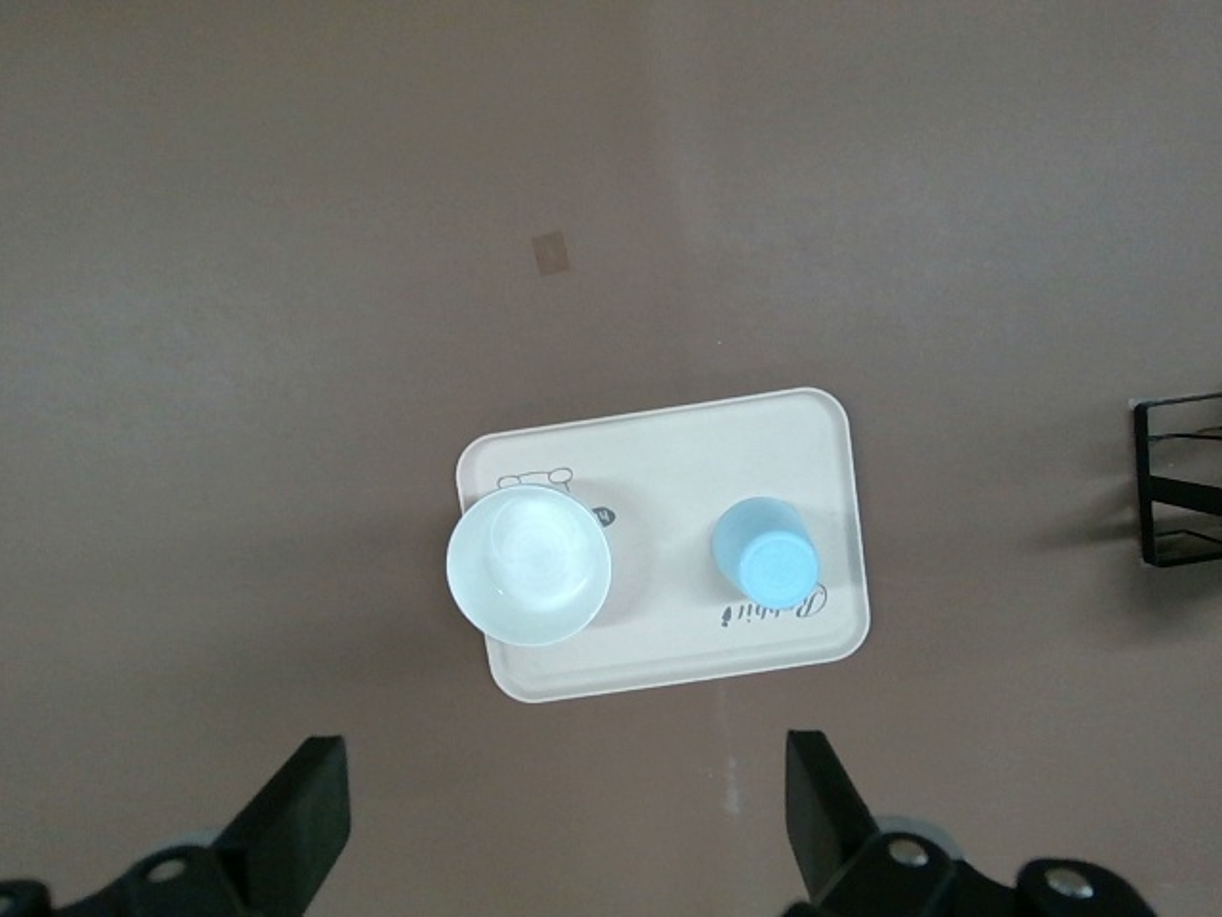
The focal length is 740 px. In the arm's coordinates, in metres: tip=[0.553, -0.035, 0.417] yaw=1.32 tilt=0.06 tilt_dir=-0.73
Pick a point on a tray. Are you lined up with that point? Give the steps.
Tray: at (655, 472)
Going straight down, the gripper lands at: (619, 470)
Error right in the image ≈ 0.029 m
Error up in the image ≈ -0.002 m
Image right, in the arm's axes = (cos(yaw), sin(yaw)) = (cos(1.32), sin(1.32)) = (0.248, 0.969)
Image up, in the arm's axes = (-sin(yaw), cos(yaw)) = (-0.969, 0.248)
Move = error right × image right + error up × image up = 0.029 × (0.248, 0.969) + (-0.002) × (-0.969, 0.248) = (0.009, 0.028) m
Goal = tip + move = (0.553, -0.035) + (0.009, 0.028) = (0.562, -0.007) m
Length of the move = √(0.009² + 0.028²) = 0.029 m
Lined up (within 0.02 m)? 0.029 ≥ 0.02, so no
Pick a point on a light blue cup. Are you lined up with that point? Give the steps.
Light blue cup: at (766, 554)
Going straight down, the gripper lands at: (619, 470)
Error right in the image ≈ 0.102 m
Error up in the image ≈ -0.046 m
Image right, in the arm's axes = (cos(yaw), sin(yaw)) = (cos(1.32), sin(1.32)) = (0.248, 0.969)
Image up, in the arm's axes = (-sin(yaw), cos(yaw)) = (-0.969, 0.248)
Move = error right × image right + error up × image up = 0.102 × (0.248, 0.969) + (-0.046) × (-0.969, 0.248) = (0.070, 0.087) m
Goal = tip + move = (0.553, -0.035) + (0.070, 0.087) = (0.623, 0.052) m
Length of the move = √(0.070² + 0.087²) = 0.112 m
Lined up (within 0.02 m)? 0.112 ≥ 0.02, so no
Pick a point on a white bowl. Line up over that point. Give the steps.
White bowl: at (527, 558)
Going straight down, the gripper lands at: (619, 470)
Error right in the image ≈ -0.071 m
Error up in the image ≈ -0.066 m
Image right, in the arm's axes = (cos(yaw), sin(yaw)) = (cos(1.32), sin(1.32)) = (0.248, 0.969)
Image up, in the arm's axes = (-sin(yaw), cos(yaw)) = (-0.969, 0.248)
Move = error right × image right + error up × image up = -0.071 × (0.248, 0.969) + (-0.066) × (-0.969, 0.248) = (0.046, -0.085) m
Goal = tip + move = (0.553, -0.035) + (0.046, -0.085) = (0.599, -0.120) m
Length of the move = √(0.046² + (-0.085)²) = 0.097 m
Lined up before the move (within 0.02 m)? 0.097 ≥ 0.02, so no
